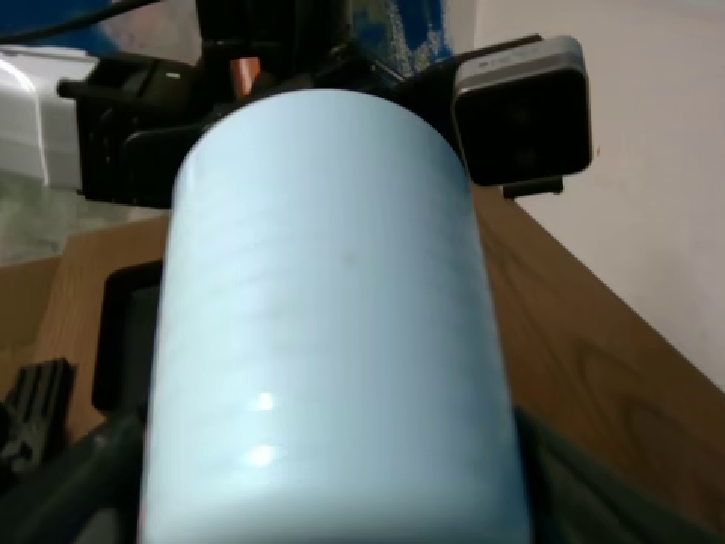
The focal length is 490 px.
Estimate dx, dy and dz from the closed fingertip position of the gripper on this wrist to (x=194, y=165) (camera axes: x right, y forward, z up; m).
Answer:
(-0.027, 0.004, 0.056)

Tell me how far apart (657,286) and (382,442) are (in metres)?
0.670

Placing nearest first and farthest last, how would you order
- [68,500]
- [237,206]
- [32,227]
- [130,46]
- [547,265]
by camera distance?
[68,500] < [237,206] < [547,265] < [130,46] < [32,227]

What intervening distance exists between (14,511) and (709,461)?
0.614m

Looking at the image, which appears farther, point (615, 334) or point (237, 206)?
point (615, 334)

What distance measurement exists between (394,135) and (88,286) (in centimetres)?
80.6

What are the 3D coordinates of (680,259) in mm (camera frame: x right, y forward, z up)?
(363, 588, 15)

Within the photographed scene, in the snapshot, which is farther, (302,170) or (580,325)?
(580,325)

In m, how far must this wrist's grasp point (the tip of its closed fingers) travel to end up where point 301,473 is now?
0.037

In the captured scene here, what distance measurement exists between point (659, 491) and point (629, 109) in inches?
16.85

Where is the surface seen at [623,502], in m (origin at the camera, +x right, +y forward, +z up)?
(0.032, 0.063, -0.029)

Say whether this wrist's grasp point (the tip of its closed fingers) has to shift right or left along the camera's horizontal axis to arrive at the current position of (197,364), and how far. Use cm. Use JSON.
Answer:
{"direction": "left", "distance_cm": 1.7}

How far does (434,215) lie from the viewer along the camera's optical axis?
0.091m

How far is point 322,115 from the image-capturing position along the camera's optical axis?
9.4 cm

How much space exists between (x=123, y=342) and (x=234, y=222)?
0.658 meters

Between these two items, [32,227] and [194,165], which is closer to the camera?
[194,165]

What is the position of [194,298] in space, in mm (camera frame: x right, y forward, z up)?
(-28, 80, -4)

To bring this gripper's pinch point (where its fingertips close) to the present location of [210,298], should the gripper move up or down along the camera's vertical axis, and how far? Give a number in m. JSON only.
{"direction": "up", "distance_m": 0.030}

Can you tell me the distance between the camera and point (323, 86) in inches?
6.26

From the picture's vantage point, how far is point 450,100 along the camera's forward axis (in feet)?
0.570

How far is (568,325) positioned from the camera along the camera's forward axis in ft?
2.160

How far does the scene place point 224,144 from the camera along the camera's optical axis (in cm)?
9.5

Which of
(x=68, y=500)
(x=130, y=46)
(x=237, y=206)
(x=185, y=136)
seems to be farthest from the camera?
(x=130, y=46)

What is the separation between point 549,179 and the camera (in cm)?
18.4

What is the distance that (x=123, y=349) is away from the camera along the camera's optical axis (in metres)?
0.644

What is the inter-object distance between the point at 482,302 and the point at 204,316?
0.161ft

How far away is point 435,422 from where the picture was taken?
66mm
